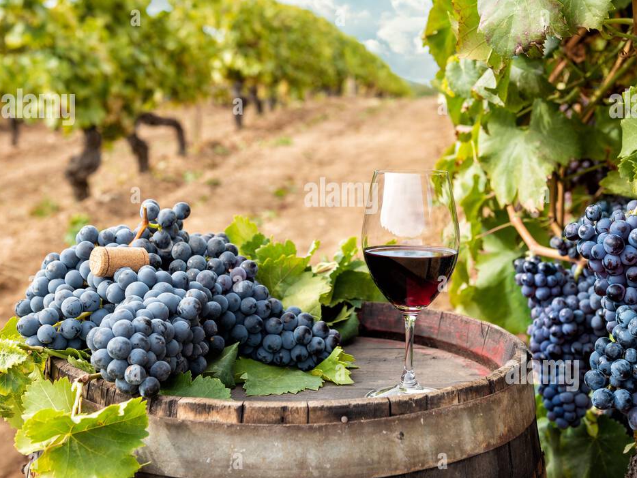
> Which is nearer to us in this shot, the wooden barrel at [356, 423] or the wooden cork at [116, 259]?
wooden barrel
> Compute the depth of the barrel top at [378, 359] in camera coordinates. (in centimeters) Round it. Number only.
107
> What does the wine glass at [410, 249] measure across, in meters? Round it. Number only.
0.08
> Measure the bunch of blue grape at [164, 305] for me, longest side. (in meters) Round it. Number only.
0.27
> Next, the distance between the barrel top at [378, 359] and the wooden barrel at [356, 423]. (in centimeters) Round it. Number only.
22
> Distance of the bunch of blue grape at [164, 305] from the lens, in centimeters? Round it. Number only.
92
